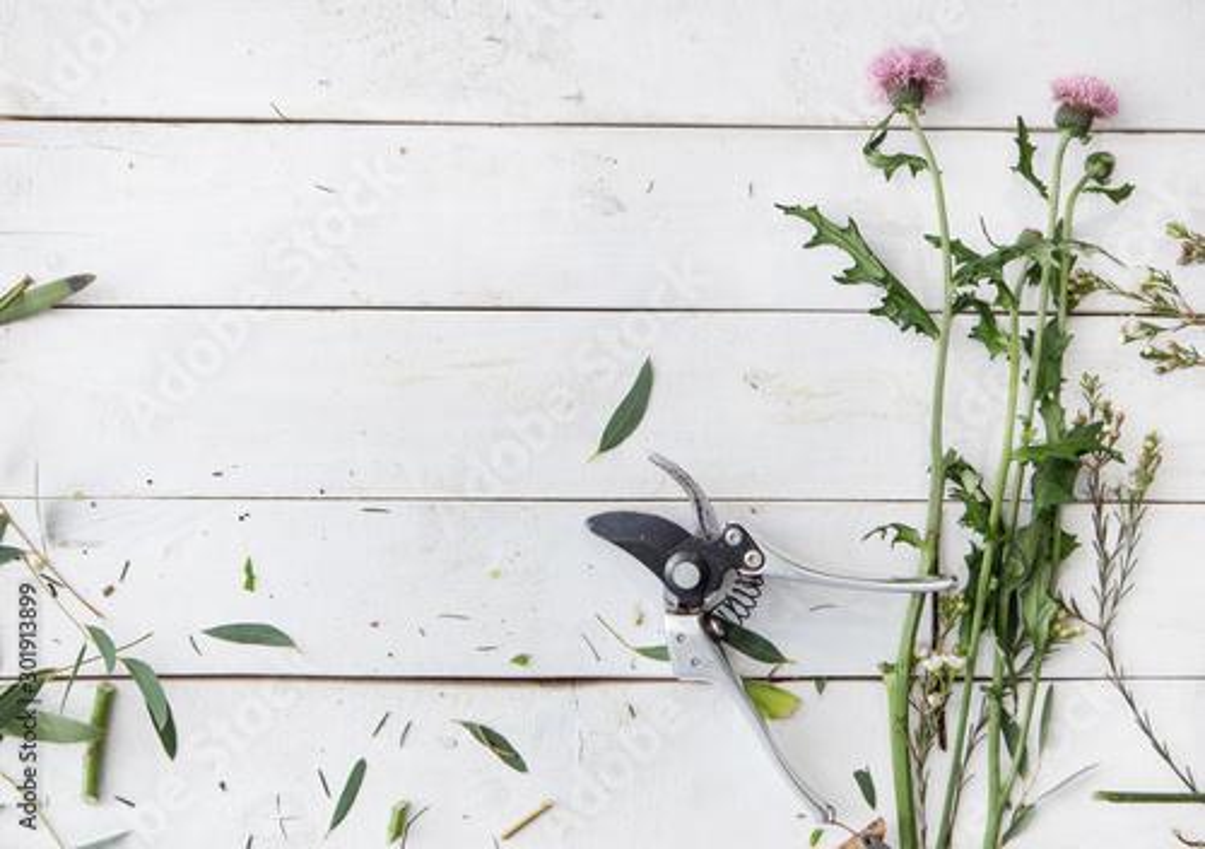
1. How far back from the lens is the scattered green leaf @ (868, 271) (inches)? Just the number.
29.7
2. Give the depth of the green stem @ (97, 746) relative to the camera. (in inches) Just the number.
30.4
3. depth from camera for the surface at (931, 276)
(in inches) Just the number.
30.5
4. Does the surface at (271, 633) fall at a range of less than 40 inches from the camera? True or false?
true
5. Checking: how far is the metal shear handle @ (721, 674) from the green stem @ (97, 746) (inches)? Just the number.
12.2
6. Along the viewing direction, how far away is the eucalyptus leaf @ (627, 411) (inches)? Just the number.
30.4
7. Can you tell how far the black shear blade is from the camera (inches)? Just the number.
29.2
